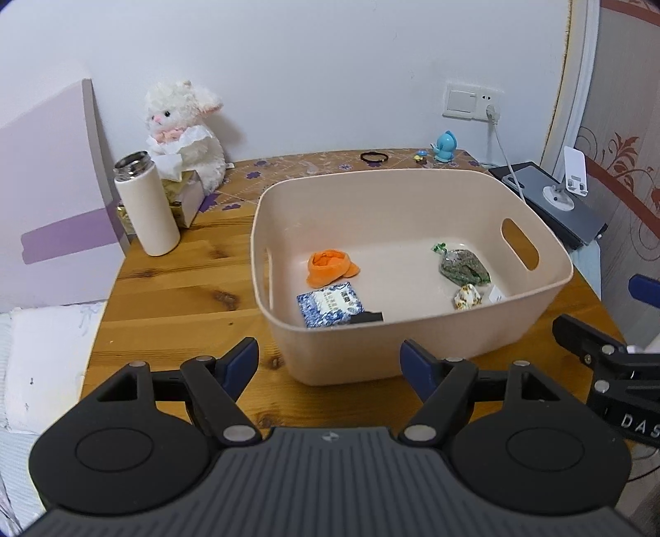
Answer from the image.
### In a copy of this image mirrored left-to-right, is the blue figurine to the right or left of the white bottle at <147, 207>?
Left.

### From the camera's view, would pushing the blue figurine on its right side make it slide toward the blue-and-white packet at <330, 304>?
Yes.

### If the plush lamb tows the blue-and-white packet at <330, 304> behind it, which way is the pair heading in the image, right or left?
Left.

